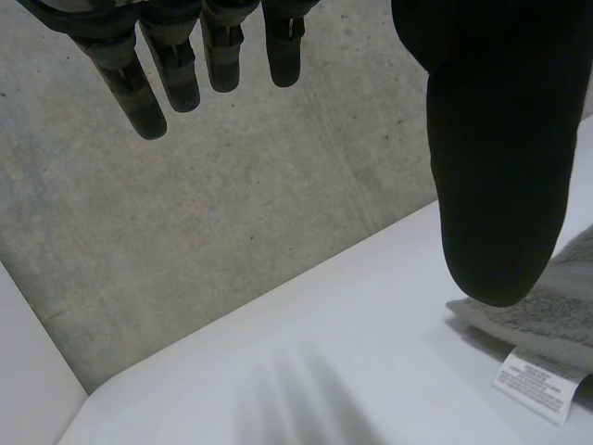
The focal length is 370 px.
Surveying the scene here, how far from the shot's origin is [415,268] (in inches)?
18.56

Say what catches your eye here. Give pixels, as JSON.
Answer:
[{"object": "white label", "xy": [542, 382]}]

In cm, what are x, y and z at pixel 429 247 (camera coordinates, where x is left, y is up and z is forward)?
(-18.6, -3.0, 51.3)

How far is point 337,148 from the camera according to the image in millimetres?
659

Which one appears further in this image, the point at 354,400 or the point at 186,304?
the point at 186,304

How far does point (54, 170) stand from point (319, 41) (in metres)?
0.487

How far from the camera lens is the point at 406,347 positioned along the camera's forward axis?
0.337 meters

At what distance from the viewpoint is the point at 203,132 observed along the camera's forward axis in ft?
1.991

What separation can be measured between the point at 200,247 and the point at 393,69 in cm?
47.7

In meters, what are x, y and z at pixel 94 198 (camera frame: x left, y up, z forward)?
(0.326, 0.043, 0.579)

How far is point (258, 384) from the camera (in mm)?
392

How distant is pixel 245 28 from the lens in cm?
60.7

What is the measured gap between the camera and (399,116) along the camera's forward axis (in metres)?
0.680

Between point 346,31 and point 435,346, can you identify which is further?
point 346,31

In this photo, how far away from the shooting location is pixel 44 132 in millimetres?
557

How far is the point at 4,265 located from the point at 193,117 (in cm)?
37.5

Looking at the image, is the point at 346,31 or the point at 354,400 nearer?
the point at 354,400

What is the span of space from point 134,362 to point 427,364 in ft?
1.648
